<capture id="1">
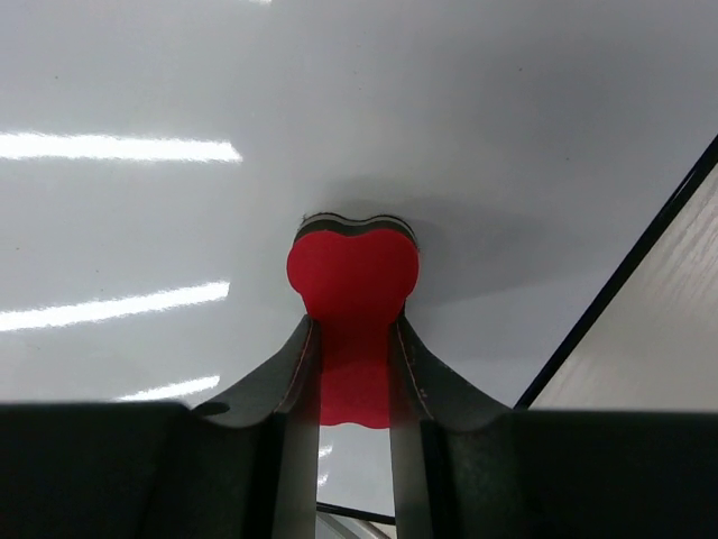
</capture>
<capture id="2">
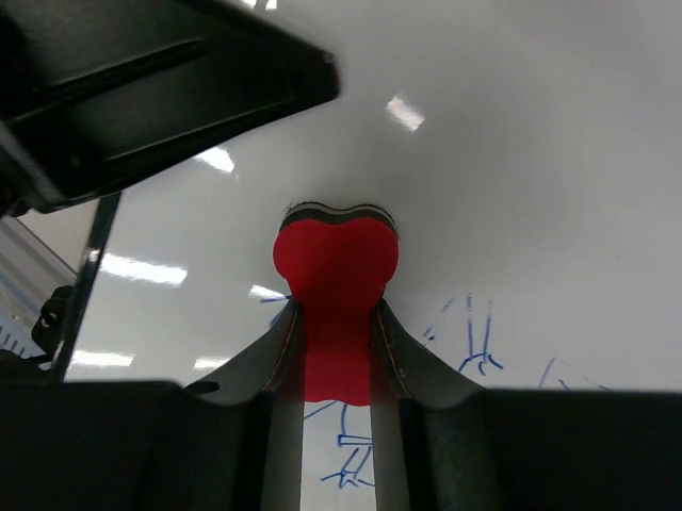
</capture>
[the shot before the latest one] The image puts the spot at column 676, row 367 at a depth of 6.0 in.
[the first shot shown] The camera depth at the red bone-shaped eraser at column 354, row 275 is 5.1 in.
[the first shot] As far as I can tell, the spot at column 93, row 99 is 5.4 in from the camera.
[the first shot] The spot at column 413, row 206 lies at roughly 6.0 in from the camera.
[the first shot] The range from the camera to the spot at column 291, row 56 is 5.2 in.
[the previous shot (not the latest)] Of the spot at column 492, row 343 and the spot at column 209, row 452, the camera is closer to the spot at column 209, row 452.
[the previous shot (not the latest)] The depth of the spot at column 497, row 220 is 6.0 in.
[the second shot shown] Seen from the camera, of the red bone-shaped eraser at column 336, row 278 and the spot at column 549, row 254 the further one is the spot at column 549, row 254.
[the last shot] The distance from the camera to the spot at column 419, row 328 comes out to 6.6 in.
